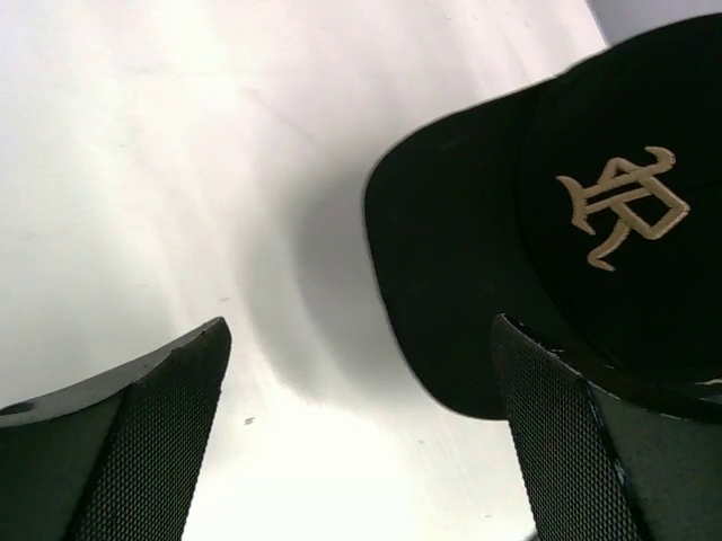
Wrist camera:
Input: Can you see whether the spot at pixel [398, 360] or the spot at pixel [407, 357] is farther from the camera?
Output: the spot at pixel [398, 360]
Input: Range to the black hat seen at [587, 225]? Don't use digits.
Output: nineteen centimetres
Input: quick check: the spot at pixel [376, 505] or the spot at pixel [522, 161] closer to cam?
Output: the spot at pixel [522, 161]
